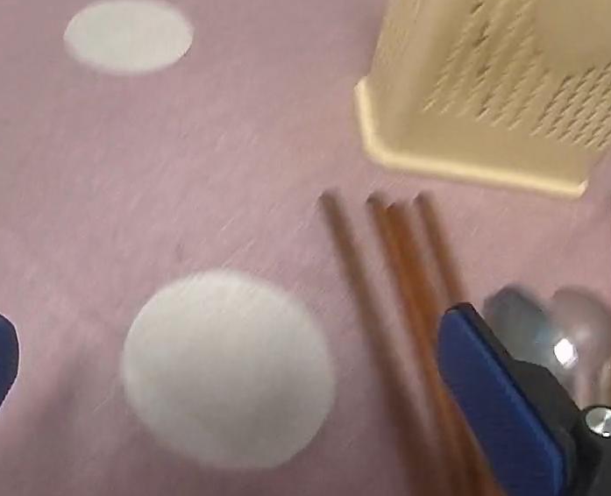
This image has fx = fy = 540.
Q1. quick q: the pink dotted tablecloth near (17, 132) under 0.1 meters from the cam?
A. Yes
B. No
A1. B. No

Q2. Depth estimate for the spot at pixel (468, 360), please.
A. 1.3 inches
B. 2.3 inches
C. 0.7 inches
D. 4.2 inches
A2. D. 4.2 inches

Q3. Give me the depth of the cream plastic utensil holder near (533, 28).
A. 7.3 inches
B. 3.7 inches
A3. A. 7.3 inches

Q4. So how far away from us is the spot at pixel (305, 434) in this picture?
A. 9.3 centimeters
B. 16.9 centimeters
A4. B. 16.9 centimeters

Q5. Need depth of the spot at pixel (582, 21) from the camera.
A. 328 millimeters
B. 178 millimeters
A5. B. 178 millimeters

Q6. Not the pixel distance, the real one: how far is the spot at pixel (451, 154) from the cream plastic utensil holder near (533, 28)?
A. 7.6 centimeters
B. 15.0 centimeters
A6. A. 7.6 centimeters

